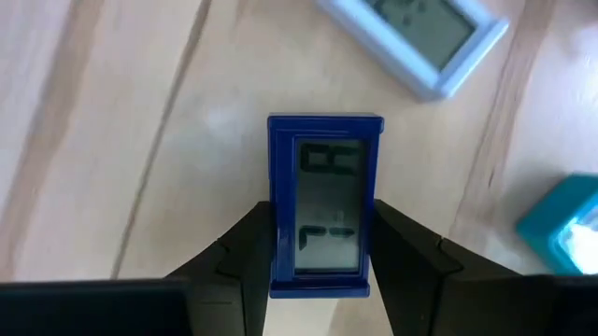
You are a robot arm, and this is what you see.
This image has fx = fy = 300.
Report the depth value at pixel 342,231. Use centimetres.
Around 10 cm
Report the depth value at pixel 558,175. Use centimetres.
Around 13 cm
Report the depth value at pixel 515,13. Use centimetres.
Around 12 cm
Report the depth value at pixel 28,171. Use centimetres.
Around 12 cm
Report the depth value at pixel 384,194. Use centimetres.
Around 13 cm
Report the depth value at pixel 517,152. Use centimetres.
Around 13 cm
